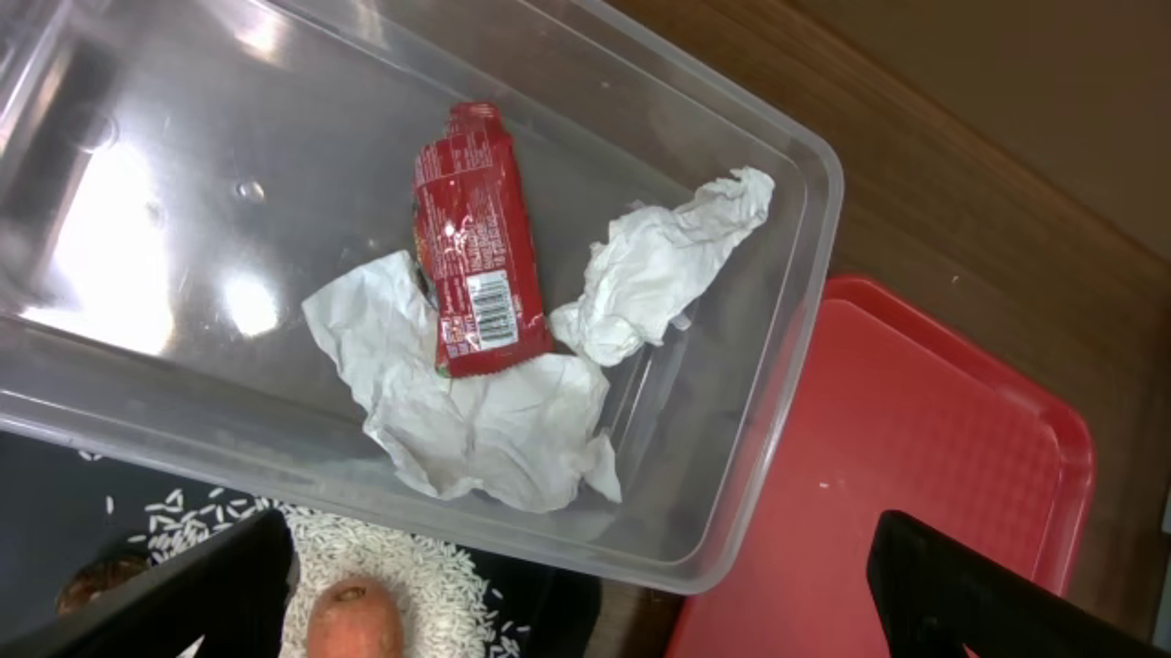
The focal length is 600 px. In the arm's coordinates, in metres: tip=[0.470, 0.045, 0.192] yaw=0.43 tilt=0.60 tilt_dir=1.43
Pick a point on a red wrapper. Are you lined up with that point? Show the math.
Red wrapper: pixel (472, 240)
Spot straight below the gripper: (449, 425)
Gap right in the image ~ 0.008 m
Gap up in the image ~ 0.078 m
Image right, in the arm's axes = (cos(yaw), sin(yaw)) = (cos(0.43), sin(0.43)) = (0.909, 0.417)
Image up, in the arm's axes = (-sin(yaw), cos(yaw)) = (-0.417, 0.909)
Move = gap right * image right + gap up * image up = 0.008 * (0.909, 0.417) + 0.078 * (-0.417, 0.909) = (-0.025, 0.074) m
New position = tip + move = (0.470, 0.045) + (-0.025, 0.074) = (0.445, 0.119) m
Distance to move = sqrt((-0.025)**2 + 0.074**2) = 0.078 m
Lined up (within 0.02 m)? 0.078 >= 0.02, so no
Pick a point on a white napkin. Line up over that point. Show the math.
White napkin: pixel (489, 432)
Spot straight below the gripper: (449, 425)
Gap right in the image ~ 0.019 m
Gap up in the image ~ -0.005 m
Image right, in the arm's axes = (cos(yaw), sin(yaw)) = (cos(0.43), sin(0.43)) = (0.909, 0.417)
Image up, in the arm's axes = (-sin(yaw), cos(yaw)) = (-0.417, 0.909)
Move = gap right * image right + gap up * image up = 0.019 * (0.909, 0.417) + (-0.005) * (-0.417, 0.909) = (0.019, 0.003) m
New position = tip + move = (0.470, 0.045) + (0.019, 0.003) = (0.489, 0.048) m
Distance to move = sqrt(0.019**2 + 0.003**2) = 0.019 m
Lined up before moving (within 0.02 m)? 0.019 < 0.02, so yes
